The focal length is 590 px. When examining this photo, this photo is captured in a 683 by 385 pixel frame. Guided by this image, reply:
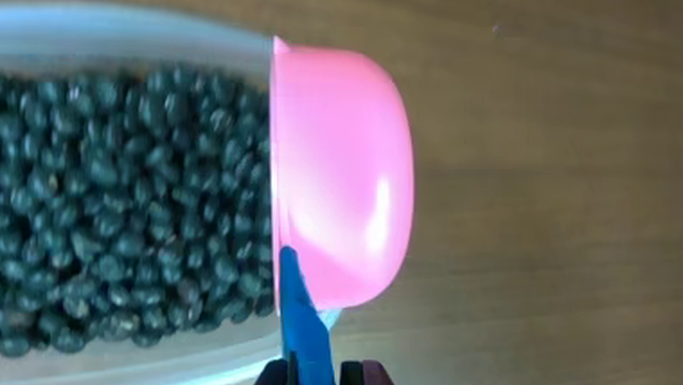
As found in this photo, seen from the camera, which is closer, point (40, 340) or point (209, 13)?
point (40, 340)

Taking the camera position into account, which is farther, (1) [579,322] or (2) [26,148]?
(1) [579,322]

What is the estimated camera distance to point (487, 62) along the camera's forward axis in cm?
34.5

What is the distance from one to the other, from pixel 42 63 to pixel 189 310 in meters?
0.096

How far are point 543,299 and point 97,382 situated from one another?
0.921ft

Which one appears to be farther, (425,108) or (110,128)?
(425,108)

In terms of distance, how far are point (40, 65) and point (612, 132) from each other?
358 millimetres

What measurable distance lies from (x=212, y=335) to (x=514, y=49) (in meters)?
0.252

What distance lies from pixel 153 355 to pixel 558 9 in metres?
0.319

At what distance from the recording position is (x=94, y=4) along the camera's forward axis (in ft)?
0.773

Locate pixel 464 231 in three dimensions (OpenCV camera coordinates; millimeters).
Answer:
(71, 22, 340)

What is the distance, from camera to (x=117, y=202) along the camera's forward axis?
0.190 metres

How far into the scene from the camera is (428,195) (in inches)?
12.83

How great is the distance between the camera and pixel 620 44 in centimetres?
40.6

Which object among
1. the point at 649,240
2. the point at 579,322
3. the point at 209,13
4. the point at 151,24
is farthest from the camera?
the point at 649,240

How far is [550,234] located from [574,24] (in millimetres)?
139

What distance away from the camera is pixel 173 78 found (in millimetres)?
204

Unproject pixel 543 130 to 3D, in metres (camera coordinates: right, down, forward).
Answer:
(0.128, -0.039, 0.370)

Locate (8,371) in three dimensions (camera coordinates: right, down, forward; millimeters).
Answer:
(-103, 55, 178)

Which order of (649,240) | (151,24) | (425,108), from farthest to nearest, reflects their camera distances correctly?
(649,240) → (425,108) → (151,24)

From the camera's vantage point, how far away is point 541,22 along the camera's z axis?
36.6 centimetres

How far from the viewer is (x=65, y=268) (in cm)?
18.9

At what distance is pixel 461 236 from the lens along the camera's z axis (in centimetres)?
33.8
